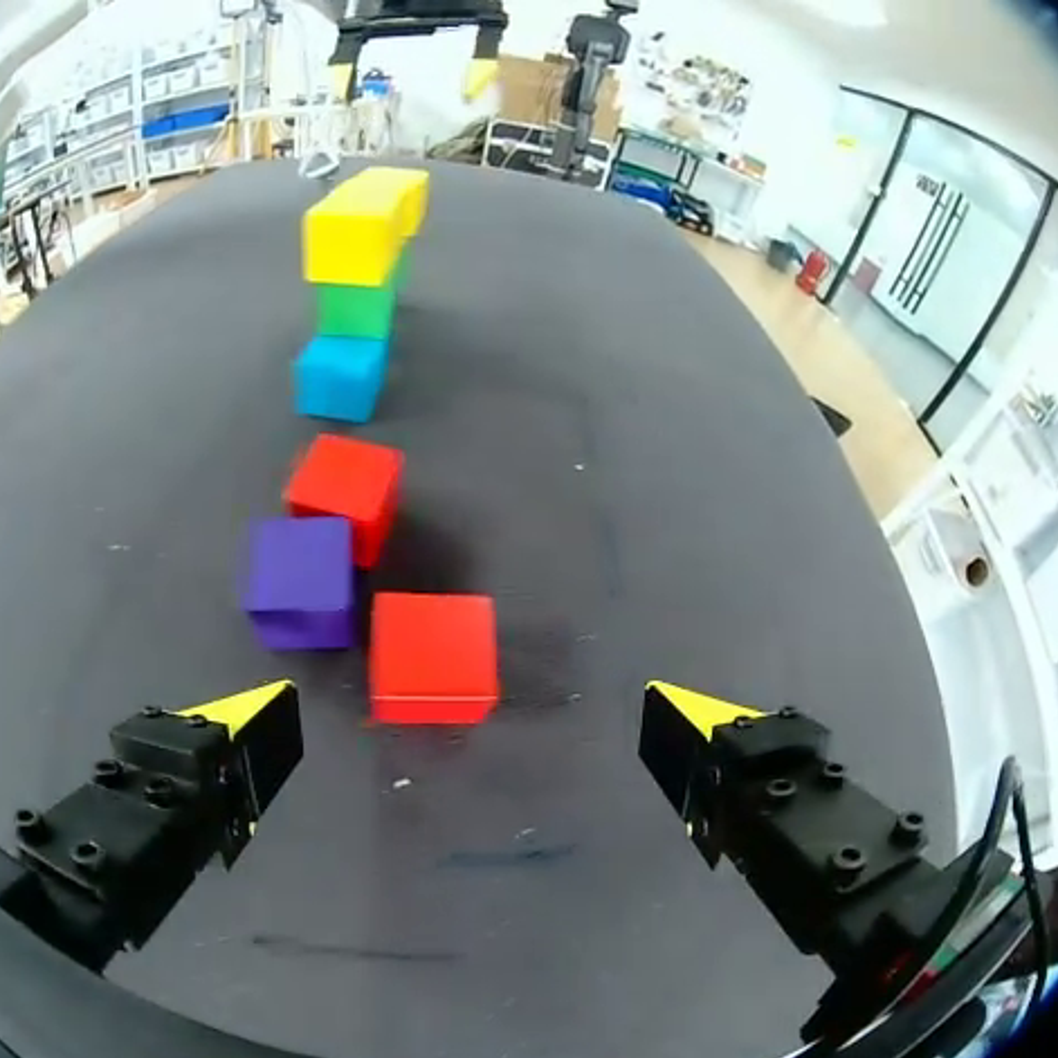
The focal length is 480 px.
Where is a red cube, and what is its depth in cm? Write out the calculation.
Location: (432, 641)
Opposite edges: (369, 659), (497, 659)
Apparent size = 497 - 369 = 128 px
True size ~ 3.3 cm
Distance from the camera = focal length * true size / apparent size = 480 * 3.3 / 128 = 12.4 cm
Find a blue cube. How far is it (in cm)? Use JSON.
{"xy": [342, 369], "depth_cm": 17.9}
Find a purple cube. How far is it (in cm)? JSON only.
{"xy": [302, 555], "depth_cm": 12.6}
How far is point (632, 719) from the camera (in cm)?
14.4
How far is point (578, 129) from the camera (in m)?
1.79
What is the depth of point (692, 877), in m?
0.11
